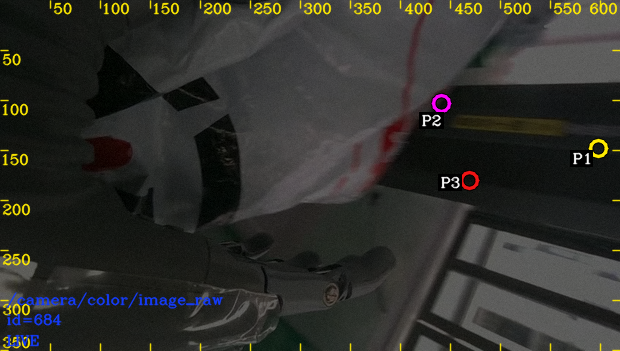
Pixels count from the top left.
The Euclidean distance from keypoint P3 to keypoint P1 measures 98 mm.
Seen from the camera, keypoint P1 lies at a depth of 256 mm.
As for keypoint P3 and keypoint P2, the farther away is keypoint P2.
